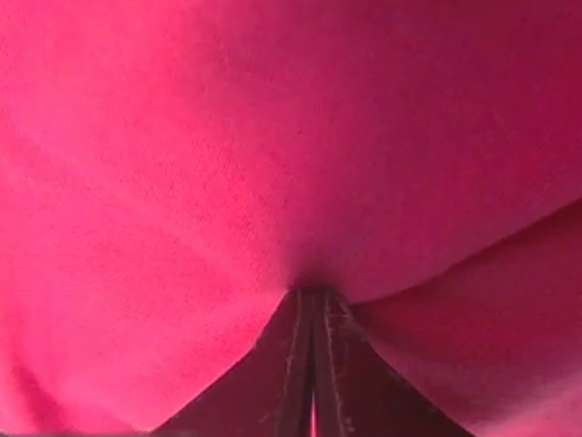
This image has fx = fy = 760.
Between pixel (x=78, y=420) and pixel (x=237, y=72), the nearer to the camera turns out to be pixel (x=237, y=72).
Pixel (x=63, y=76) sits fifteen centimetres from the camera.
Pixel (x=148, y=70) is at a depth of fourteen centimetres.
